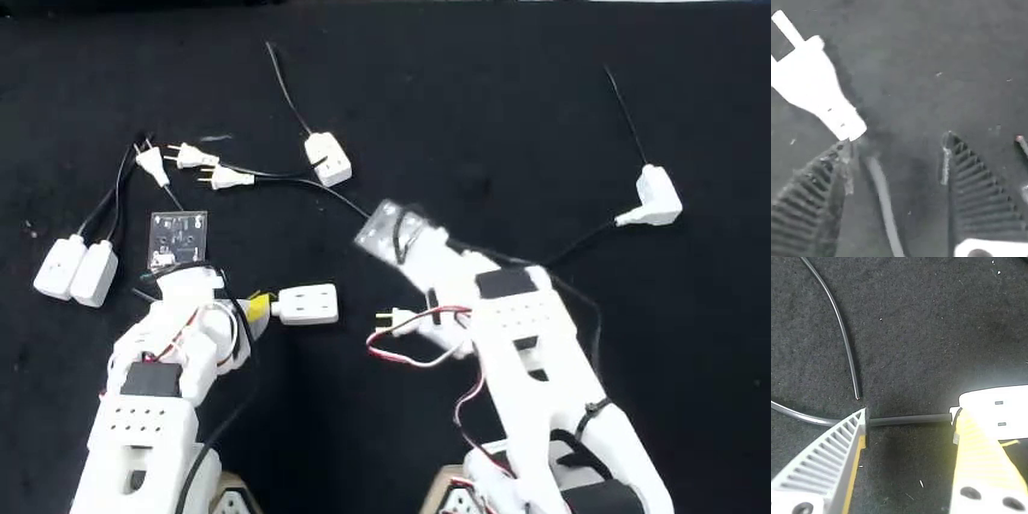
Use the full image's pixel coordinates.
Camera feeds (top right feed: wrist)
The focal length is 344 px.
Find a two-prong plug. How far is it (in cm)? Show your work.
Pixel: (806, 85)
Endpoints: (779, 94), (833, 66)
Size in pixels = sqrt((833 - 779)^2 + (94 - 66)^2) = 61 px
Actual size ≈ 2.3 cm
Depth = focal length * actual size / size in pixels = 344 * 2.3 / 61 = 13.0 cm
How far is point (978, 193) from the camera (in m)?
0.10
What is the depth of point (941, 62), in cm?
14.1
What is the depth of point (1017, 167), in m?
0.16
